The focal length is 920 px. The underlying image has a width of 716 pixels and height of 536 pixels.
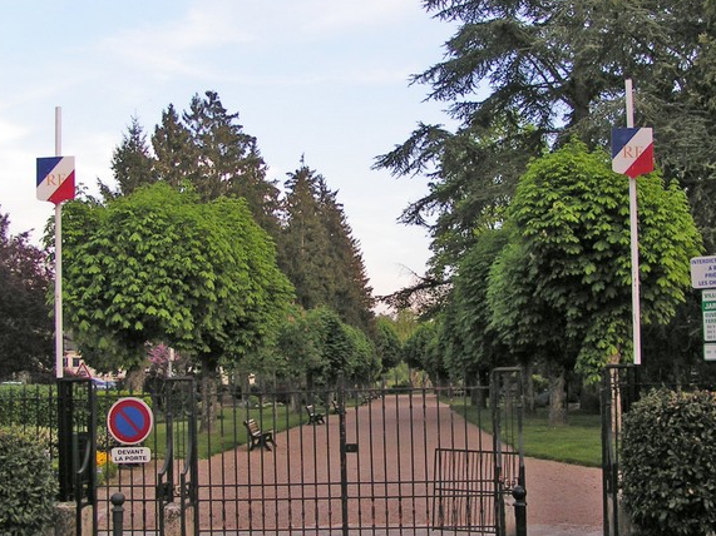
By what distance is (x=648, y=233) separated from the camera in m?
22.2

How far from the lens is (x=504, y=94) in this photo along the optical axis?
115 feet

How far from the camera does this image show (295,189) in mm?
78380

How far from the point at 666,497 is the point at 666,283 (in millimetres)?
14383

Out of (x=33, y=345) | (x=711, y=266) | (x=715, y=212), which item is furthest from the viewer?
(x=33, y=345)

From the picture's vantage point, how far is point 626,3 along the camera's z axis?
29198 millimetres

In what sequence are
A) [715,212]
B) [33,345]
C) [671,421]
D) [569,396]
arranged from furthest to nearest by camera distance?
[569,396]
[33,345]
[715,212]
[671,421]

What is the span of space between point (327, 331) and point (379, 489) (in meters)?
39.4

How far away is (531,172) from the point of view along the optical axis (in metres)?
23.7

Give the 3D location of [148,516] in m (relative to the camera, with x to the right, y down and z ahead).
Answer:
(-3.16, 3.76, 13.92)

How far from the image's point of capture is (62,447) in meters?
10.4

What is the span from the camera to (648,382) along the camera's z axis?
399 inches

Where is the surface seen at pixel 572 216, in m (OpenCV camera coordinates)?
(5.12, -1.24, 22.01)

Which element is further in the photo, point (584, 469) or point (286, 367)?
point (286, 367)

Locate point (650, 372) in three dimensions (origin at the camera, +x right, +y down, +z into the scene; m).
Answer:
(9.13, 3.27, 28.71)

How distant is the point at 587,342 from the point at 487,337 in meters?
13.3

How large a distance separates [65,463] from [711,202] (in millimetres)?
22709

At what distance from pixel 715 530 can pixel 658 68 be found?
75.5 feet

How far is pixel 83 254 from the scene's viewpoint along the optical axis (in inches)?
902

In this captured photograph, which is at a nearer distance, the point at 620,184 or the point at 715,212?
the point at 620,184

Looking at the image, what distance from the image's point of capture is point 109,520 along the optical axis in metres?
11.7

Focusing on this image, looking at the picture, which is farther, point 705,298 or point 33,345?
point 33,345

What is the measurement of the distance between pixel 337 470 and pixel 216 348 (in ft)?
35.8
